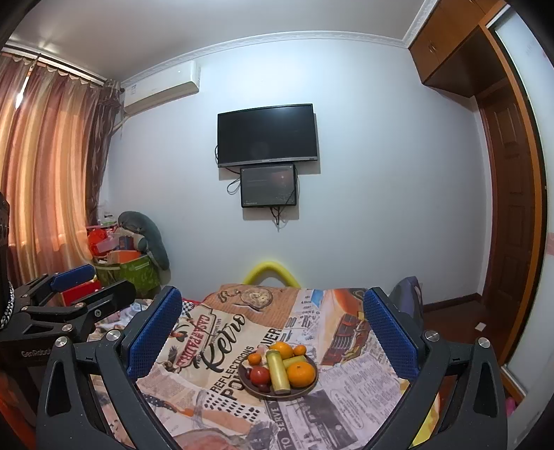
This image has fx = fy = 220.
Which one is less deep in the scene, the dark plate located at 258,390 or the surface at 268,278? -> the dark plate located at 258,390
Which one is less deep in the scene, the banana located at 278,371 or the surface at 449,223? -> the banana located at 278,371
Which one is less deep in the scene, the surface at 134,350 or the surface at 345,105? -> the surface at 134,350
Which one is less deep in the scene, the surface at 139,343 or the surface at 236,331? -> the surface at 139,343
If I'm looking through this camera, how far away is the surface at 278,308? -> 77.9 cm
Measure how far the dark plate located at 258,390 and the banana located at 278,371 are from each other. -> 6.5 cm
